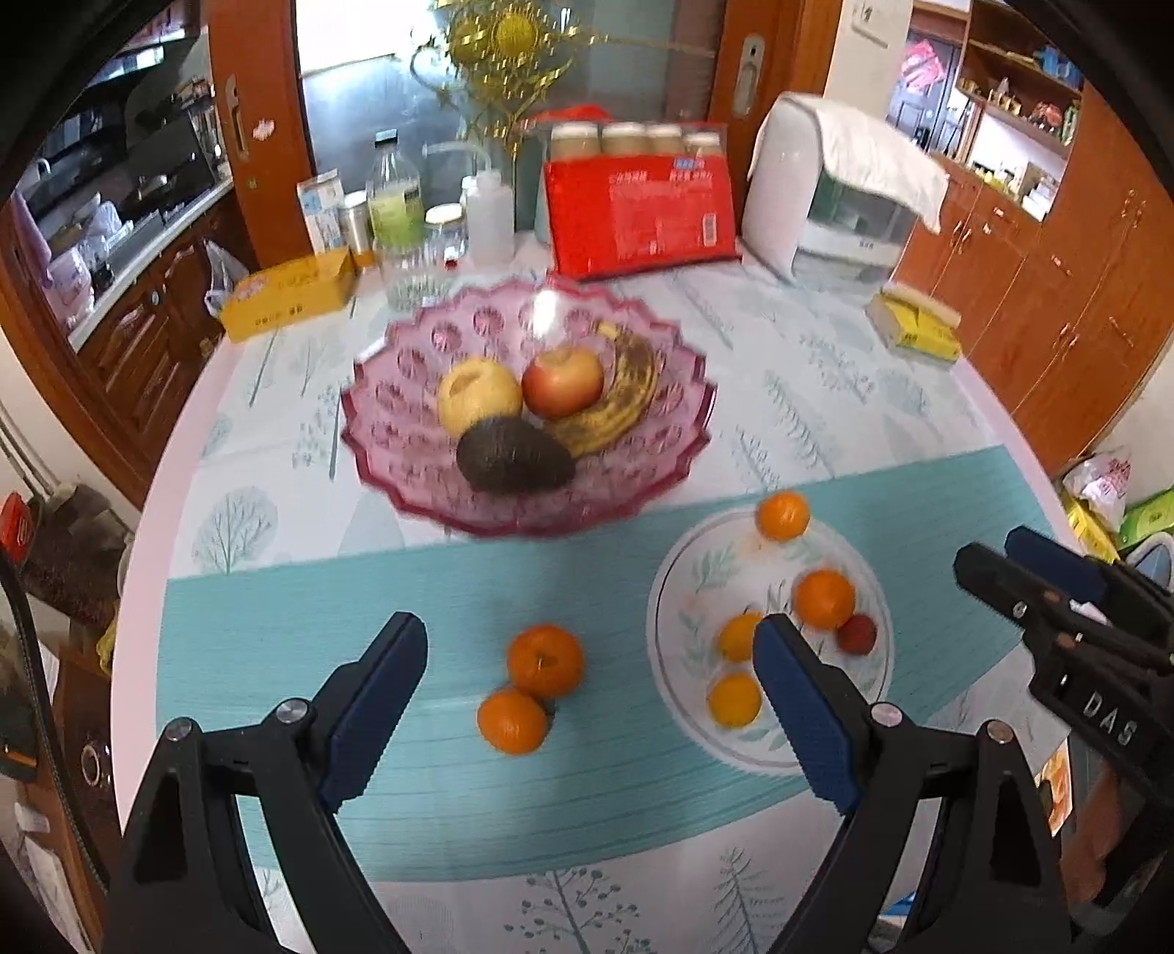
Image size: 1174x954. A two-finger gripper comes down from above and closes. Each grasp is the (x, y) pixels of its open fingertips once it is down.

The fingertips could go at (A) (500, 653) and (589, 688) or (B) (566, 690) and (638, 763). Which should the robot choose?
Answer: A

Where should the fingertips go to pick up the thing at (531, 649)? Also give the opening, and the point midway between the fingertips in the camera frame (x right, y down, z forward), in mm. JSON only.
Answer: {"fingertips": [[495, 652], [566, 725]], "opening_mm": 63, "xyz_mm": [-33, 115, 253]}

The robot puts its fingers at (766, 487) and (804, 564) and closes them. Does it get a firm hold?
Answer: Yes

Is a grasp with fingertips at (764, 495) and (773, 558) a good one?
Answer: Yes

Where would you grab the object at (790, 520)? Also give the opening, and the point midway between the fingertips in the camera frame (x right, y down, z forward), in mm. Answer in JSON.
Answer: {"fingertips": [[748, 501], [804, 550]], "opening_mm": 59, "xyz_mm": [149, 22, 327]}

